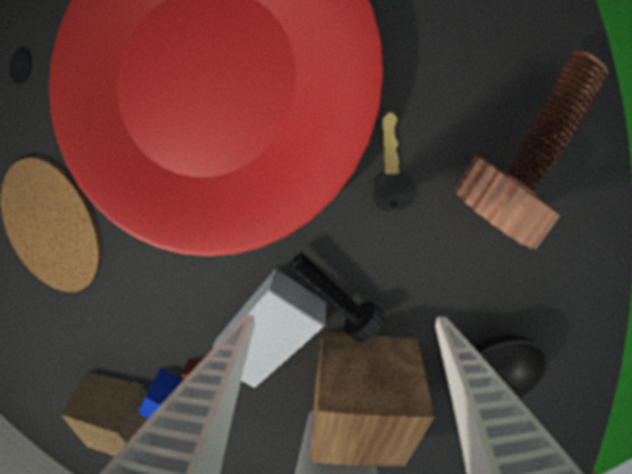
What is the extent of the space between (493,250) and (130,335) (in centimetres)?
26.0

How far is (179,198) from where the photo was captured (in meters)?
0.17

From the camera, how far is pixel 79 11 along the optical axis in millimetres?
118

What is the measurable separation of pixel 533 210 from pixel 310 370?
0.18m

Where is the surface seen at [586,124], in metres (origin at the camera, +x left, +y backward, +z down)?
(-0.144, -0.140, -0.064)

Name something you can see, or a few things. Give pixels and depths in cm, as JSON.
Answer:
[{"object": "bowl", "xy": [512, 362], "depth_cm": 21.5}, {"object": "block", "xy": [368, 402], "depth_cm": 16.7}, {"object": "key", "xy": [392, 177], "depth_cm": 16.4}, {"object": "box", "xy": [277, 324], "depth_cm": 18.7}, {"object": "bolt", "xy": [359, 318], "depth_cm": 18.9}, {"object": "plate", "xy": [215, 79], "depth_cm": 14.7}]

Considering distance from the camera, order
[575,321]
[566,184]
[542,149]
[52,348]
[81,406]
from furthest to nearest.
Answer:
[52,348], [81,406], [575,321], [566,184], [542,149]

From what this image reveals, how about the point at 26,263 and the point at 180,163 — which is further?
the point at 26,263

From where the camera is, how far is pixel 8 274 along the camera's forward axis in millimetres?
222

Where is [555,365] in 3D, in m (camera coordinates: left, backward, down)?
(-0.194, -0.222, 0.105)

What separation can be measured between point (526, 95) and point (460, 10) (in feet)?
0.17

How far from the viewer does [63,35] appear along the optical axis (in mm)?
122

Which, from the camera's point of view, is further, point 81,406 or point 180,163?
point 81,406

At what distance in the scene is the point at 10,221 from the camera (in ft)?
0.63

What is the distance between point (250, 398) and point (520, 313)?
0.702 feet

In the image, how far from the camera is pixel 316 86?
142 millimetres

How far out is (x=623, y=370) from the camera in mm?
1457

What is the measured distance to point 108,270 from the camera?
208 millimetres
